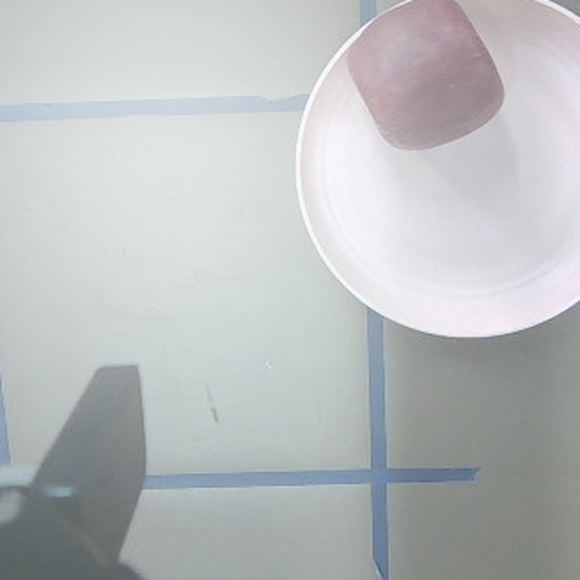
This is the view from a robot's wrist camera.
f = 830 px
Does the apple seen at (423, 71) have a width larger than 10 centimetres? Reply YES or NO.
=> NO.
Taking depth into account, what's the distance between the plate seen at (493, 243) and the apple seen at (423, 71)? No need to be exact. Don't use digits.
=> Thirteen centimetres.
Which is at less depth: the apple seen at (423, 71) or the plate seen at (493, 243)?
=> The apple.
